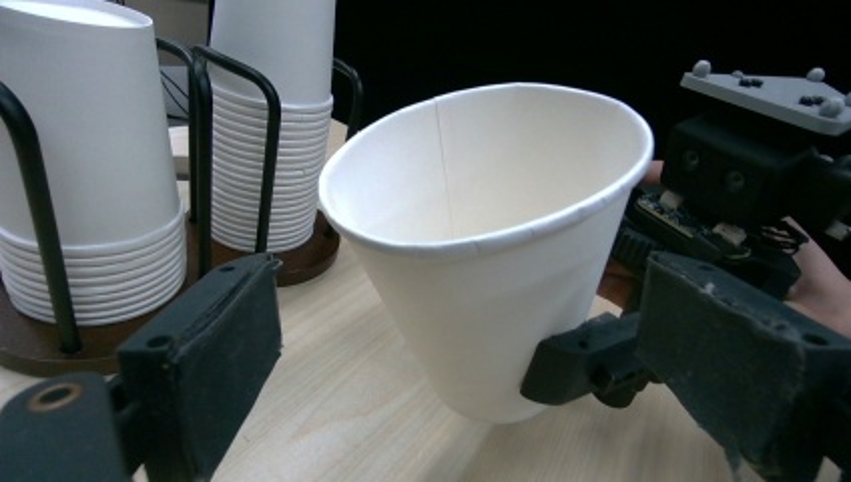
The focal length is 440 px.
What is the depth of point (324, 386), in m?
0.225
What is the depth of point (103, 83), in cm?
16.2
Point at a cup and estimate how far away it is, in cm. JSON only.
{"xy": [474, 189], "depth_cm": 14.3}
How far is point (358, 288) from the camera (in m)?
0.298
